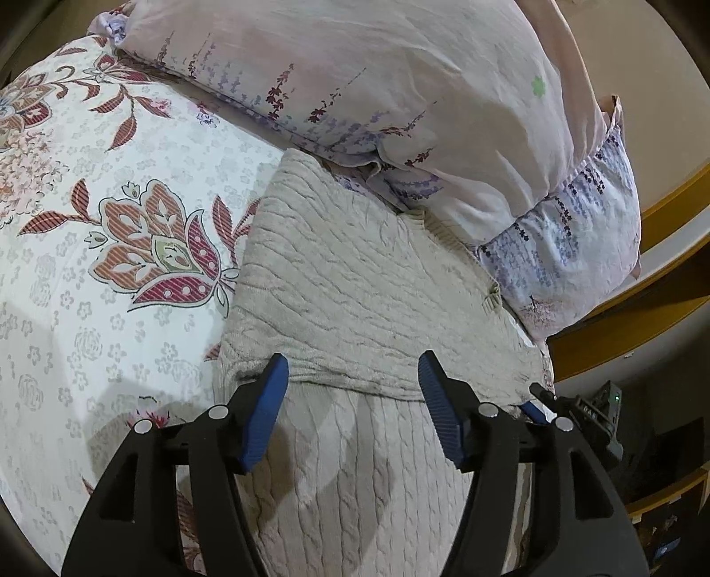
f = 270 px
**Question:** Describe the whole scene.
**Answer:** A beige cable-knit garment lies partly folded on a white fabric surface printted with red and orange flowers, with pale floral pillows behind it. Black gripper arms with blue pads reach in from the bottom of the view. Curved-looking wooden edges and a darker area are visible on the right.

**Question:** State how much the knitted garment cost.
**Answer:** Can't tell from the photo.

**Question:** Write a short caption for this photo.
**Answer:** Two robot grippers reach toward a beige cable-knit garment on a floral-covered bed.

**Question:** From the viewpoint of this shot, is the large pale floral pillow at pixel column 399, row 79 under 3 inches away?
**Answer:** no

